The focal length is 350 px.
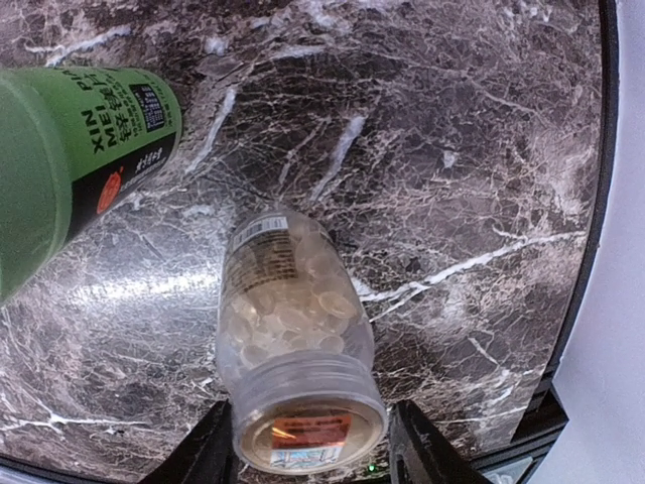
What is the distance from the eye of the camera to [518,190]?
0.152 metres

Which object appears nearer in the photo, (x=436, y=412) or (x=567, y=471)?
(x=436, y=412)

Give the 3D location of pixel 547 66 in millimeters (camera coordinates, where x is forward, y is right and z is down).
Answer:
(124, 113, -85)

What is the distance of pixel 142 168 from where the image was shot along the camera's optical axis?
9.9 cm

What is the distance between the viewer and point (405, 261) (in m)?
0.166

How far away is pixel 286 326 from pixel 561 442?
0.401 metres

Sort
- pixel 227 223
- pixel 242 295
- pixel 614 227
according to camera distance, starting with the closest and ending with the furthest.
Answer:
1. pixel 242 295
2. pixel 227 223
3. pixel 614 227

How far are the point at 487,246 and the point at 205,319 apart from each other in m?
0.154

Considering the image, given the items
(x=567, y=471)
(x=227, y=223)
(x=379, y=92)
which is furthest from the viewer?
(x=567, y=471)

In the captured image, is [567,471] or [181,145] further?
[567,471]

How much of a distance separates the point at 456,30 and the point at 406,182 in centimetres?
7.2

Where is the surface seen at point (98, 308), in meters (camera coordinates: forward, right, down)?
(0.170, -0.123, 0.038)

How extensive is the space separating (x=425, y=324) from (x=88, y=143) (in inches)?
7.08

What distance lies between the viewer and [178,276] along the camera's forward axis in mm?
163

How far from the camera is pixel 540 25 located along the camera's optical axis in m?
0.116

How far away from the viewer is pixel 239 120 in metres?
0.133

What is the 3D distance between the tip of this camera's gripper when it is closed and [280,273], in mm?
45

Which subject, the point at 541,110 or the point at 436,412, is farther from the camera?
the point at 436,412

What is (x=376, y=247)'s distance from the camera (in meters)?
0.162

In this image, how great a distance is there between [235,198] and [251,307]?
66 millimetres

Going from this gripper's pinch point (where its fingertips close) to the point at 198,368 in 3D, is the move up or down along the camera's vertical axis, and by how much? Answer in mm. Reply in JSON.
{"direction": "down", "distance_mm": 24}

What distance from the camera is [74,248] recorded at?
0.153 metres

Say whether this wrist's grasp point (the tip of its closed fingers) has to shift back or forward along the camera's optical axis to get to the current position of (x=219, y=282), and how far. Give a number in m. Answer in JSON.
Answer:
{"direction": "forward", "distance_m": 0.072}

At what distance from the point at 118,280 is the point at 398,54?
0.173 m

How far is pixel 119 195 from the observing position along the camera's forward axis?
8.9cm

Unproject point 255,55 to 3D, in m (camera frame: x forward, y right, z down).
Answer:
(0.122, -0.023, -0.074)

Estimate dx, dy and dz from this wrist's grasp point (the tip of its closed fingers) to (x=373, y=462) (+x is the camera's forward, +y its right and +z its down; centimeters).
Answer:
(16.0, 5.2, 13.7)
